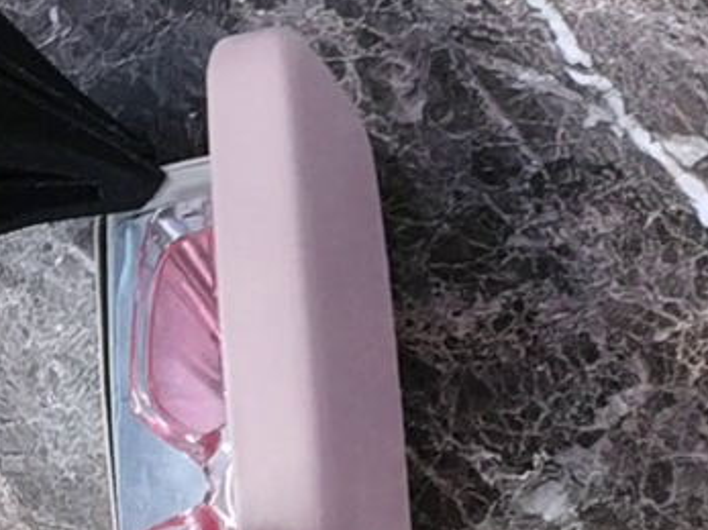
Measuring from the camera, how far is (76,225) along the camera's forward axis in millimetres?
210

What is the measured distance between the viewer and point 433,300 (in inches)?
7.07

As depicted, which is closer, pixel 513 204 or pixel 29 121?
pixel 29 121

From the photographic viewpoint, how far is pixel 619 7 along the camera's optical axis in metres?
0.175

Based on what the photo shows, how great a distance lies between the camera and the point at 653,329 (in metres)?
0.164

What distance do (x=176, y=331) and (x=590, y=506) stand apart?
11.5 cm

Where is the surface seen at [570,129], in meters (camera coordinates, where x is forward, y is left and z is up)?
(0.175, -0.057, 0.035)

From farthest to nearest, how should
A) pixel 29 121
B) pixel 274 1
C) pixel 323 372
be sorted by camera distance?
pixel 274 1 → pixel 29 121 → pixel 323 372

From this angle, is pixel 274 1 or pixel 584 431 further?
pixel 274 1

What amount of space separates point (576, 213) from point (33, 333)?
0.169 meters

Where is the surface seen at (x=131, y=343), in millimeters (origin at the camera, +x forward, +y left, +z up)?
(182, 60, -22)

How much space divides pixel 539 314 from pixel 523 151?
42 millimetres

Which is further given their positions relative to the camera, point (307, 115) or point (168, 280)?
point (168, 280)

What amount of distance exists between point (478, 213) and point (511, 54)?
0.148 feet

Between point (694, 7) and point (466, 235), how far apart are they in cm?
9.2

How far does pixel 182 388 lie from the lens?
0.559 ft

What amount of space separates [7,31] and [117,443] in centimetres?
11.2

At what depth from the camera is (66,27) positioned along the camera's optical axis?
0.223m

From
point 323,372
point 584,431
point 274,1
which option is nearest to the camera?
point 323,372

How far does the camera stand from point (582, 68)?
0.176 metres

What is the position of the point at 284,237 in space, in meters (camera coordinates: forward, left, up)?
(0.096, 0.010, 0.004)

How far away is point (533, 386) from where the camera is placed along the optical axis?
0.170m

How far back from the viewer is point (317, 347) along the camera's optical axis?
9.3 cm
